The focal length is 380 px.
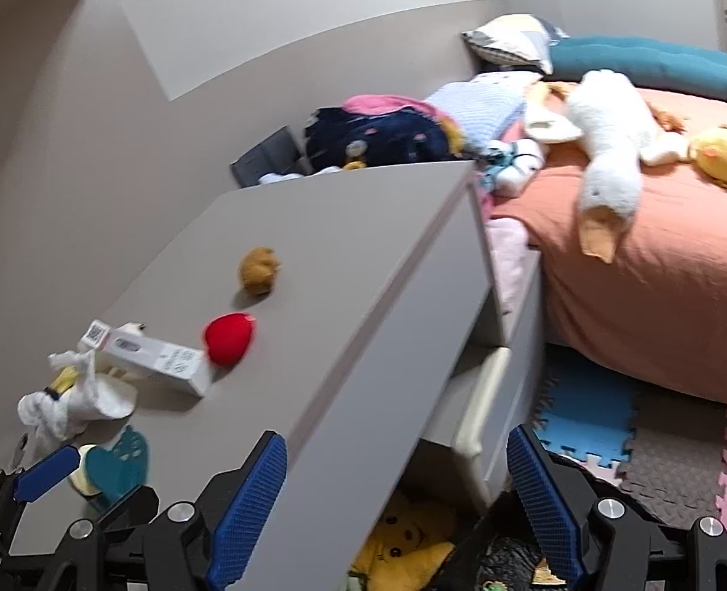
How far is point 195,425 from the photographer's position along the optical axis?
25.2 centimetres

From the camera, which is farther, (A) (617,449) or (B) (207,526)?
(A) (617,449)

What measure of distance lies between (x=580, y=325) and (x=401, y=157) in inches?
21.63

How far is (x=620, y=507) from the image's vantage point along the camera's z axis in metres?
0.06

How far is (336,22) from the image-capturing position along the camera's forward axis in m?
0.83

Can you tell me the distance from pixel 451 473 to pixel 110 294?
651mm

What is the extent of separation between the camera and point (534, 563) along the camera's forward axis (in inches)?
23.54

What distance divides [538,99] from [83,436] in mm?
1568

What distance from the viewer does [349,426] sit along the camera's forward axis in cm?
26.3

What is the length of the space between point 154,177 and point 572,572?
714mm

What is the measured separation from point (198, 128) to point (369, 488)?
2.184 ft

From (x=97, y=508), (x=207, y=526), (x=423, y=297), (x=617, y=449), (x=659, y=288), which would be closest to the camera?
(x=207, y=526)

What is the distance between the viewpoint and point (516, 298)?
0.65 m

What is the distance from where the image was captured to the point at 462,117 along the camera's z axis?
0.85 metres

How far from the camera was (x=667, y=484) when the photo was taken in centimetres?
58.8

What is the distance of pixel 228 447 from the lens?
0.23 metres

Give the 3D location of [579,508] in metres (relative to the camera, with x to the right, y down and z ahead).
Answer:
(0.049, 0.048, 0.066)

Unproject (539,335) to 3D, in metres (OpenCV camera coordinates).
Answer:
(0.408, 0.088, 0.811)

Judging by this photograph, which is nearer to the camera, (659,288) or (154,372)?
(154,372)

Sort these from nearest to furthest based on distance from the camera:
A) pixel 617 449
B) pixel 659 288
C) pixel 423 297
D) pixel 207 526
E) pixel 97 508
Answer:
pixel 207 526 → pixel 97 508 → pixel 423 297 → pixel 659 288 → pixel 617 449

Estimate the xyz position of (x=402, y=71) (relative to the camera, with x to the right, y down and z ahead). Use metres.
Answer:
(0.112, -0.750, 1.098)

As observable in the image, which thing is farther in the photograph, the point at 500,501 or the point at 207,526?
the point at 500,501

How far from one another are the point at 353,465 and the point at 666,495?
32.63 inches
